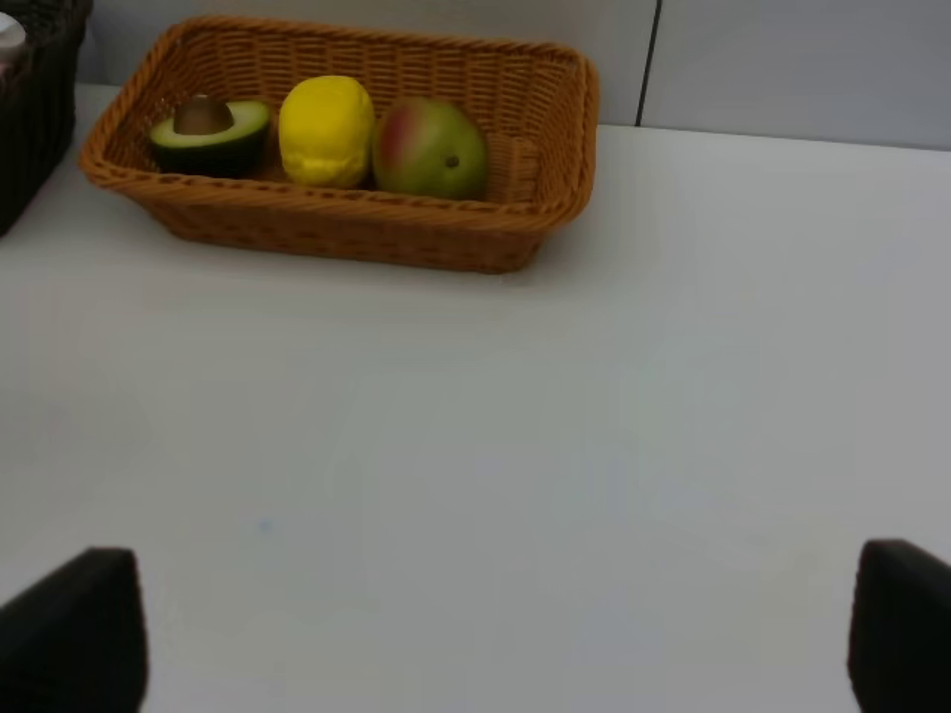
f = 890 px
- fingertips—the lemon distance?
- About 44.4 centimetres
